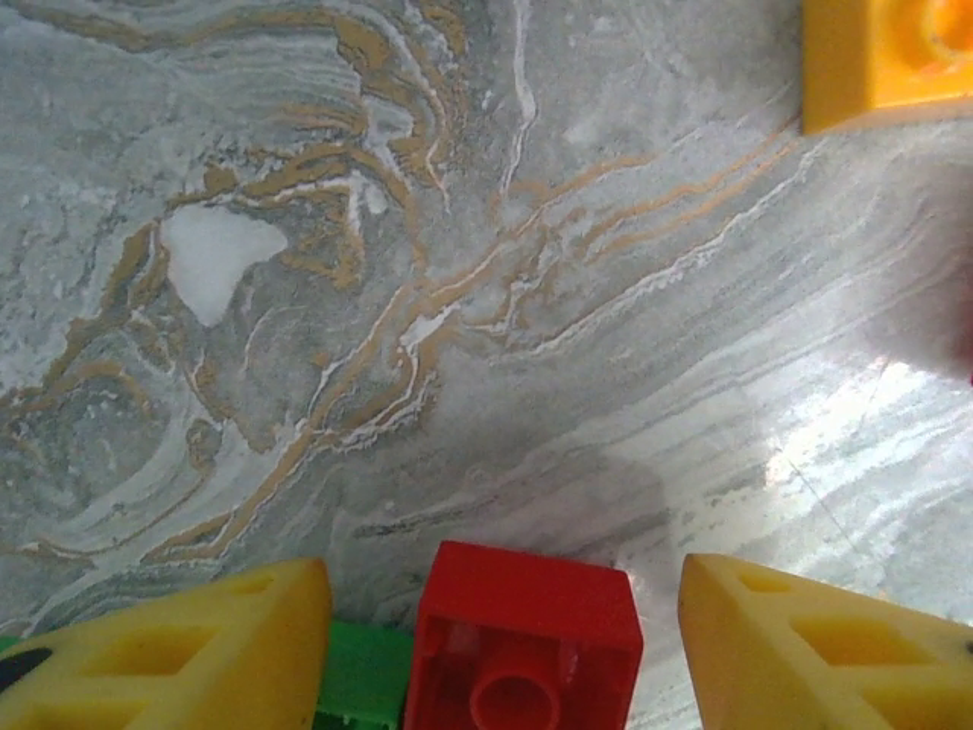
Direction to move the gripper sideways, away from the orange lego seen at <887, 61>: left.
The side of the image the green lego seen at <370, 660> must move toward to reach the orange lego seen at <887, 61> is the right.
Sliding the orange lego seen at <887, 61> over to the green lego seen at <370, 660> would move it in the image in this vertical direction: down.
the orange lego seen at <887, 61> is the destination; in depth from the camera, the green lego seen at <370, 660> goes closer
